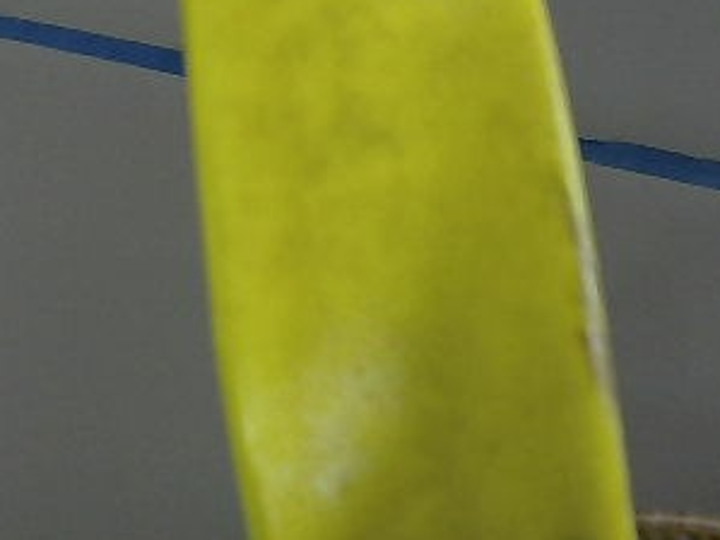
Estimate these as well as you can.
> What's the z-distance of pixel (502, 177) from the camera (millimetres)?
102 mm
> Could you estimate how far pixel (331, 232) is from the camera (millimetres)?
103 mm
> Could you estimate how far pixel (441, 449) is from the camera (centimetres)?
10.2 cm
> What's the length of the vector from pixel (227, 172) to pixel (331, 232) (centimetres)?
1.4 cm
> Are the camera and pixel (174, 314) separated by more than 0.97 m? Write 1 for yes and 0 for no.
0
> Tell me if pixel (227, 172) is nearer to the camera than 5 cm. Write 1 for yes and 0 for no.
0
